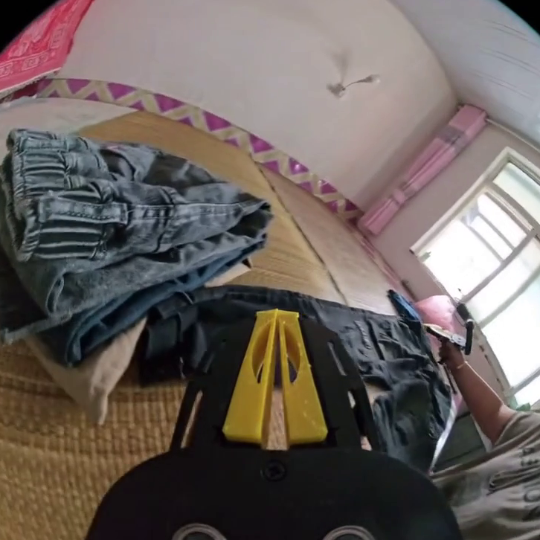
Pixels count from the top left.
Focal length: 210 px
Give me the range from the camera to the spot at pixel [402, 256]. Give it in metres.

approx. 2.417m

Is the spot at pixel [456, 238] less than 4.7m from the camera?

yes

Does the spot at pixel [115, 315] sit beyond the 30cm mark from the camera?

no

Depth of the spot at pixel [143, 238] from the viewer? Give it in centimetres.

approx. 18.6cm

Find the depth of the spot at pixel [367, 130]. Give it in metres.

approx. 2.102m

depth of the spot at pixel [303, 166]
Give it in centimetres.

approx. 232.3cm

